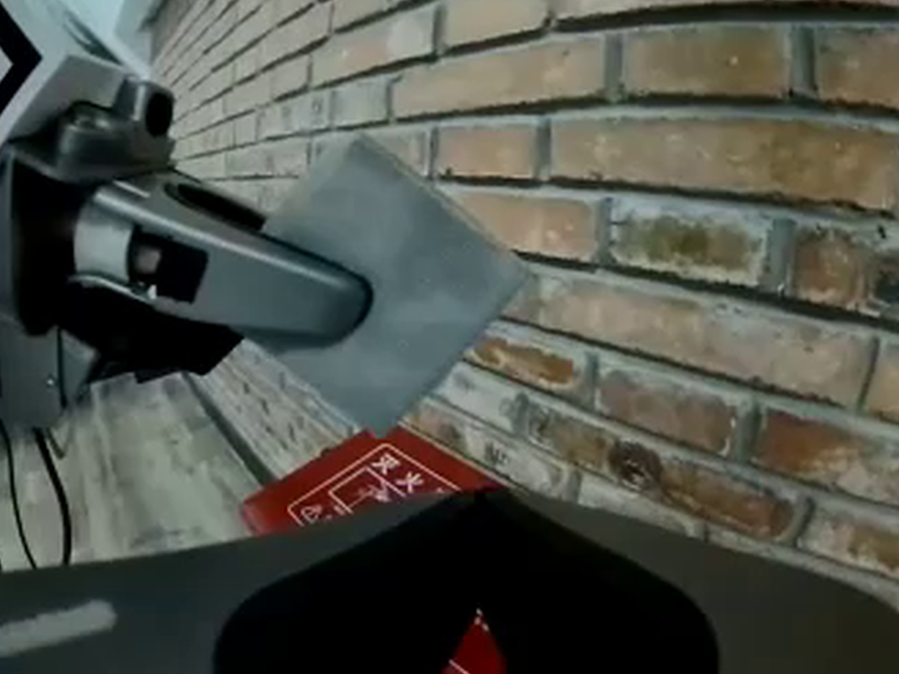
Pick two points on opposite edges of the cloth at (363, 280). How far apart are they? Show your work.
Real span ~ 9.5 cm
Endpoints: (277, 205), (457, 362)
Apparent span = sqrt((457 - 277)**2 + (362 - 205)**2) = 239 px
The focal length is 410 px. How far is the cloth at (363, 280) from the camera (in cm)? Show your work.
Depth = focal length * real span / apparent span = 410 * 9.5 / 239 = 16.3 cm
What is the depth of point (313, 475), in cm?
38.8
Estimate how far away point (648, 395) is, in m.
0.295
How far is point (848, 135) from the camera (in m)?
0.182
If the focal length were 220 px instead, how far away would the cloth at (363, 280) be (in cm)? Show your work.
Depth = focal length * real span / apparent span = 220 * 9.5 / 239 = 8.7 cm
